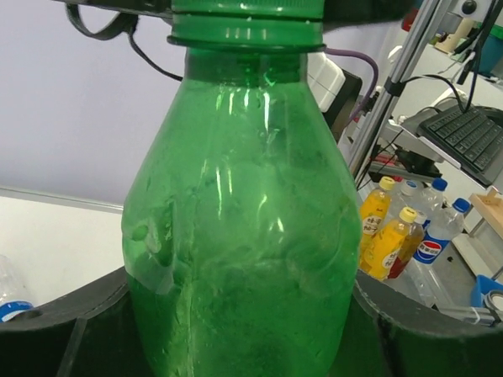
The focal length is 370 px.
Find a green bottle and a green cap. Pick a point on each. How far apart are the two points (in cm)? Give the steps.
Green bottle: pixel (240, 226), depth ≈ 7.3 cm
Green cap: pixel (258, 24), depth ≈ 6.9 cm
Gap across the image ≈ 3.9 cm
Depth gap = 7.3 - 6.9 = 0.4 cm
Straight-line distance = √(gap across the image² + depth gap²) = √(3.9² + 0.4²) = 3.9 cm
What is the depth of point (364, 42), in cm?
76.0
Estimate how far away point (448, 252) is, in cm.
244.9
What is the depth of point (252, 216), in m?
0.07
